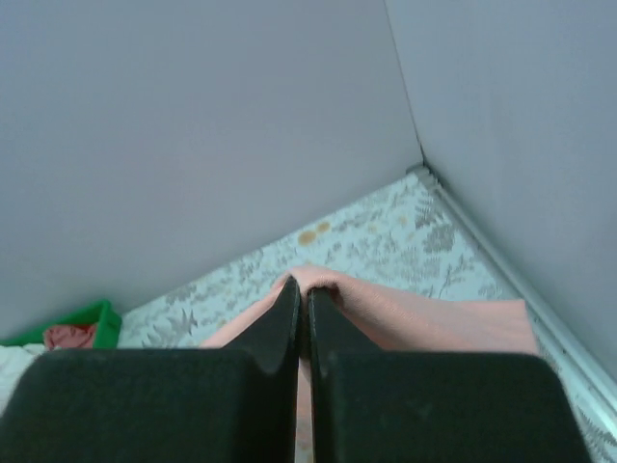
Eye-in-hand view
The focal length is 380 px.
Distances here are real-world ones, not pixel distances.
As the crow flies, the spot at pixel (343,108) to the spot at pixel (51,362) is 67.3 centimeters.
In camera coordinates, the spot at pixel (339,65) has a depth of 60.8 centimeters.
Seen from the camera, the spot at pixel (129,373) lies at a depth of 3.3 centimeters.
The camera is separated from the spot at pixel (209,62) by 56.3 centimeters.
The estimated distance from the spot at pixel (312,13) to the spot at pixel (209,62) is 16.7 centimeters.
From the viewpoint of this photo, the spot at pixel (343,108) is 66.0 centimeters away.
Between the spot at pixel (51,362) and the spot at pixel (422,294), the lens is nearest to the spot at pixel (51,362).
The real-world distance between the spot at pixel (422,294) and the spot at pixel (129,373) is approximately 59.8 centimeters.
